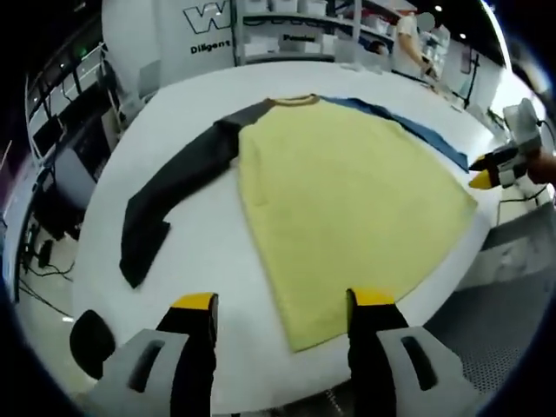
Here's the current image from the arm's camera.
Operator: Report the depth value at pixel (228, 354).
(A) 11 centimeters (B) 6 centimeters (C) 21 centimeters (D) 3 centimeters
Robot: A
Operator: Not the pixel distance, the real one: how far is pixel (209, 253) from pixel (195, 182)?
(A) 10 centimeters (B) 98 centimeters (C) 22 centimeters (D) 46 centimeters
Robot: A
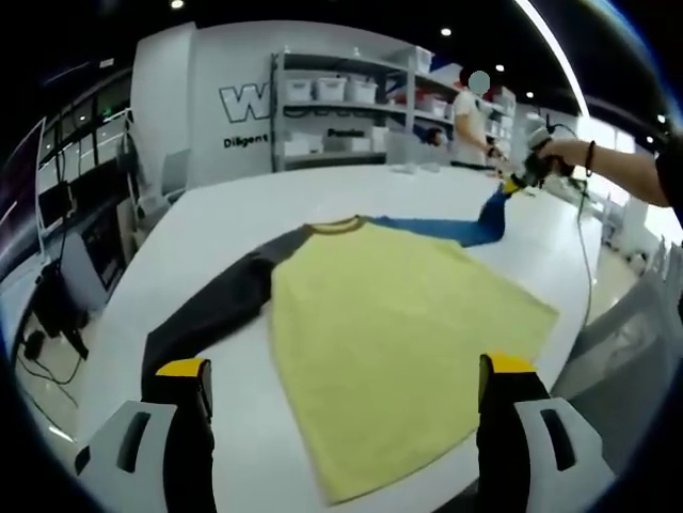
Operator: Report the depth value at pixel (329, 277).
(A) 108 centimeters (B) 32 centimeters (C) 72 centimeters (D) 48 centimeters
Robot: B
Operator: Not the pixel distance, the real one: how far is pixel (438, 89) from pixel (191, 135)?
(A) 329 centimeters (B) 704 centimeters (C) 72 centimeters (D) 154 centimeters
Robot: A
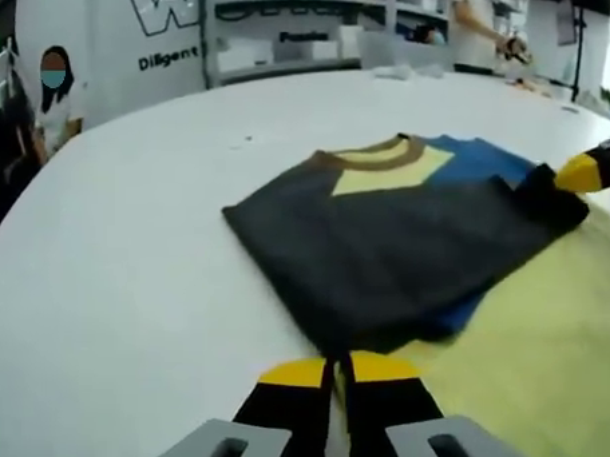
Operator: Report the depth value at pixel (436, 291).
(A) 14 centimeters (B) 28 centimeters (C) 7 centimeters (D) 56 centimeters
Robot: A
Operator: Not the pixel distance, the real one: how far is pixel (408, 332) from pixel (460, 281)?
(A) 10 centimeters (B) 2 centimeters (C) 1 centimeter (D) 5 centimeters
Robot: D
